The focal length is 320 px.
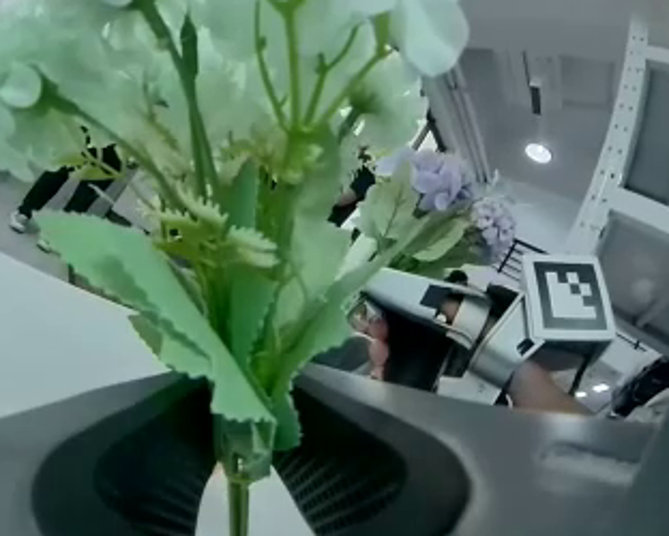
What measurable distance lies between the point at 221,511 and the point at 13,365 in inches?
9.95

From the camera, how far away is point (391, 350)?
0.948 ft

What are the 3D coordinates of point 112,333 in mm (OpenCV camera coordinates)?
(-300, 104, 384)

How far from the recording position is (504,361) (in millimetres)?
219

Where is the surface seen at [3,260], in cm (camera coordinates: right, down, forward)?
(-41.8, 1.0, 27.9)

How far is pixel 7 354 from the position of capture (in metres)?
0.206

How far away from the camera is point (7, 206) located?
4.818ft

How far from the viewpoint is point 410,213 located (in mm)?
292

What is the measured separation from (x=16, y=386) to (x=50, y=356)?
6.5cm

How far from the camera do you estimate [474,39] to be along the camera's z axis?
1.876m

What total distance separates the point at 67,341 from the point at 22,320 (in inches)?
2.34

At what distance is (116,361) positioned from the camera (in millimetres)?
345

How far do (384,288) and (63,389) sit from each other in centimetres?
31.7

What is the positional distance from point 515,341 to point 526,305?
27 mm

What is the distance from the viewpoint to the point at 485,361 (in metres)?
0.223

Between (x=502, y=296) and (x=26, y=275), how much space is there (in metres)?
0.525

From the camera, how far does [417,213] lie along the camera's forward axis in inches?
11.34

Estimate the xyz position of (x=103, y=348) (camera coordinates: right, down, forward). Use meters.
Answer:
(-0.282, 0.116, 0.344)
